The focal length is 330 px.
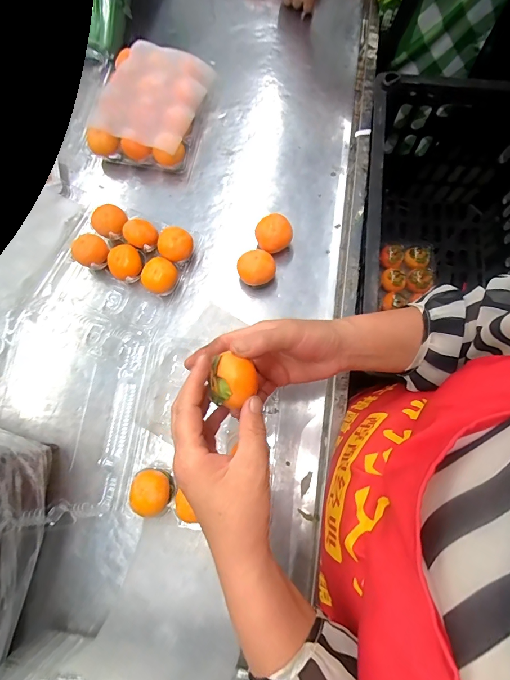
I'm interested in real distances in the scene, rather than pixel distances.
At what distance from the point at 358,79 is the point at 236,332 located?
1.870 feet

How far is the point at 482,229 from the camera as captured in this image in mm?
726

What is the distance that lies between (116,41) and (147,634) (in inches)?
35.39

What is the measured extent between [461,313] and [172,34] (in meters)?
0.727

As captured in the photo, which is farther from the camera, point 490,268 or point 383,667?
point 490,268

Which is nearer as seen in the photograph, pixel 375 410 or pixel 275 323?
pixel 275 323

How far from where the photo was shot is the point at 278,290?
0.488 meters

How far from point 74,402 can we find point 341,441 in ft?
1.168

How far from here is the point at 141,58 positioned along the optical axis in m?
0.542

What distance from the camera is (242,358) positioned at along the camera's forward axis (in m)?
0.271

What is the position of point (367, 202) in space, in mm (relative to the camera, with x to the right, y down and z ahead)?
(166, -203, 484)

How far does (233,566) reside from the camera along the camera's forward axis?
0.225 m

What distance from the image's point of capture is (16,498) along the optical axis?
1.089 feet

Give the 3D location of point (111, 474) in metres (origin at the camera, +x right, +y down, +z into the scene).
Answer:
(-0.174, 0.163, 0.397)

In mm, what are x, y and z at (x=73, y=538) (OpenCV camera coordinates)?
(-225, 245, 407)

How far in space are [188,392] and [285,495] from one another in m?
0.246

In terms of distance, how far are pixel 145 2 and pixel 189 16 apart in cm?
10.2

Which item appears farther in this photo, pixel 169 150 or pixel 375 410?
pixel 169 150

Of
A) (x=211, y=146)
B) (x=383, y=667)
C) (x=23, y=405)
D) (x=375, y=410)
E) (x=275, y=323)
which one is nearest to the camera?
(x=383, y=667)

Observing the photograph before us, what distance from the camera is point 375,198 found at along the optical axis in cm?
47.1

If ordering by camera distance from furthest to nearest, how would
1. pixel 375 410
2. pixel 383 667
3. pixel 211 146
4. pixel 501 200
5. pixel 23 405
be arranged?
pixel 501 200
pixel 211 146
pixel 23 405
pixel 375 410
pixel 383 667

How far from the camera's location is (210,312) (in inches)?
18.81

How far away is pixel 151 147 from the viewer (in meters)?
0.512
